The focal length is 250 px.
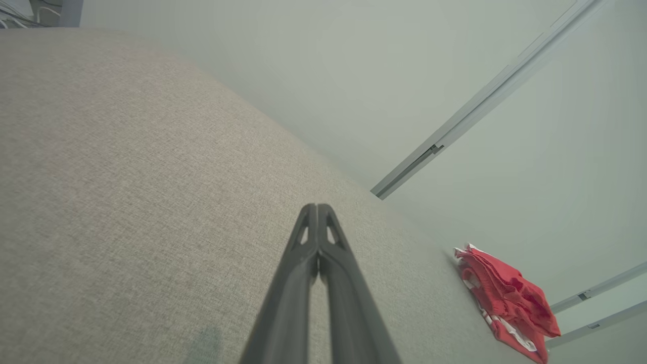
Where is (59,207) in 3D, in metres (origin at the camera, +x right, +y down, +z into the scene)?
(-0.160, 0.019, 0.145)

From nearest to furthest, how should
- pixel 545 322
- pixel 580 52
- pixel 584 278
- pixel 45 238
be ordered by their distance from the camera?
pixel 45 238 → pixel 545 322 → pixel 580 52 → pixel 584 278

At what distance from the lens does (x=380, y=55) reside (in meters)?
0.627

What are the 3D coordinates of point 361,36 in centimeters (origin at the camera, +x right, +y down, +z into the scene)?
(9.5, -34.1, 60.9)

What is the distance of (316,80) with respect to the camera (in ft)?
2.189

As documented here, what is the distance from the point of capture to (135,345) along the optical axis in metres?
0.128

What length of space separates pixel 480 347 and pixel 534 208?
707 millimetres

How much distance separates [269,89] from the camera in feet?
2.255

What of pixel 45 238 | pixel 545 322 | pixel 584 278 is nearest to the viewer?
pixel 45 238

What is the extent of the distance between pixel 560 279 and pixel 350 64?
3.931 ft

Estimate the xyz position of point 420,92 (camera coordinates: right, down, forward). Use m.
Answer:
(0.262, -0.222, 0.666)

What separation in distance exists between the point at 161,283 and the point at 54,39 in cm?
29.8

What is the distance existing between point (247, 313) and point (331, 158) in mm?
629

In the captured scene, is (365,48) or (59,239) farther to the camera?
(365,48)

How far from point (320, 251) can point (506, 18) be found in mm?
761

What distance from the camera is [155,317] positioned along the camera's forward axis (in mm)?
141

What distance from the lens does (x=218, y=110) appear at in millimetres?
336

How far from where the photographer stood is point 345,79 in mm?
661

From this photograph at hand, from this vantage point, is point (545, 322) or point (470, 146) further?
point (470, 146)

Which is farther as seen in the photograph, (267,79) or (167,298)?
(267,79)

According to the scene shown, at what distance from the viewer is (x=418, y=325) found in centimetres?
27.9

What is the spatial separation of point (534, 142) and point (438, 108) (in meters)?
0.315

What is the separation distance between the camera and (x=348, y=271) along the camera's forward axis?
70 millimetres
